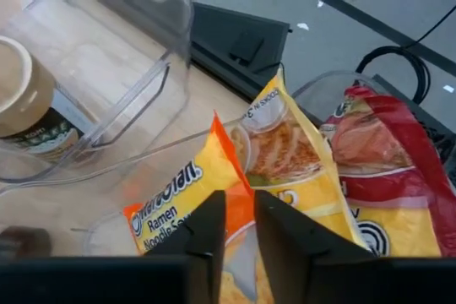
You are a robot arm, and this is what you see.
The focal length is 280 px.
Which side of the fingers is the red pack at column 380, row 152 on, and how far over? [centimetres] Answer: Right: 7.7 centimetres.
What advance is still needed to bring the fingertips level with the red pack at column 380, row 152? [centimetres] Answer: 3.8 centimetres.
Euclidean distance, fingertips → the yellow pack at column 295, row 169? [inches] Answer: 2.1 inches.
